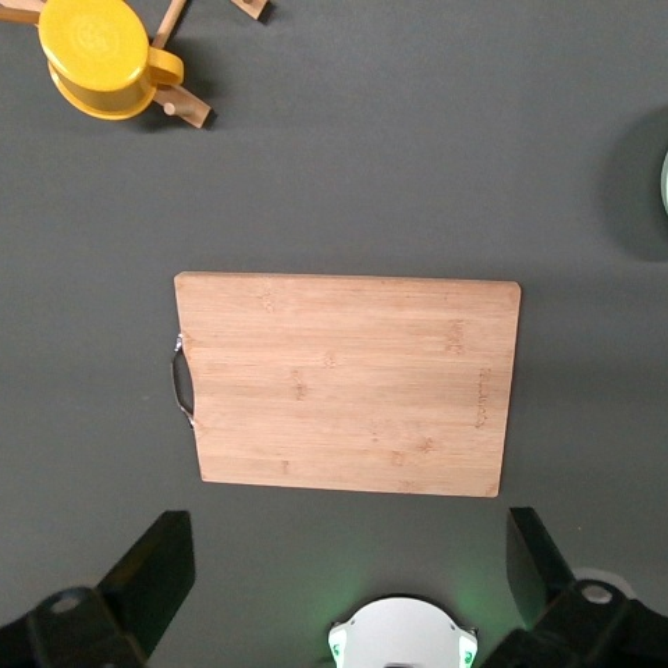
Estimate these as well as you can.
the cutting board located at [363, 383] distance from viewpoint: 54.7cm
